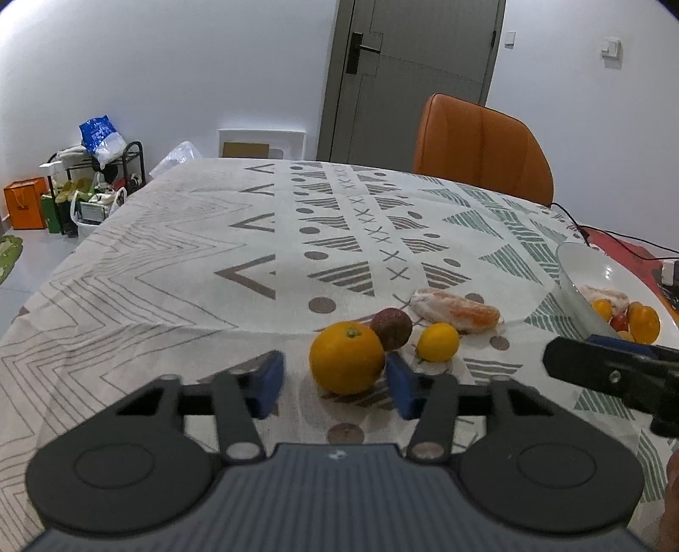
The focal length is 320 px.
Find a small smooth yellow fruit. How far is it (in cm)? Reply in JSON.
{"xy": [439, 342], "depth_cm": 17.9}
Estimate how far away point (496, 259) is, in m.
0.300
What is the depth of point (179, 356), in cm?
15.7
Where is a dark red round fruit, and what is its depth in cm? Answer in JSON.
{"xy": [392, 325], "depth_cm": 18.0}
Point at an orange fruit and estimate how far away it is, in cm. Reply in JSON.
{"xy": [347, 353], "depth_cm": 14.6}
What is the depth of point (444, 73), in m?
1.337
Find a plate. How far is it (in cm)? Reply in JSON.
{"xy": [581, 263], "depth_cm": 28.8}
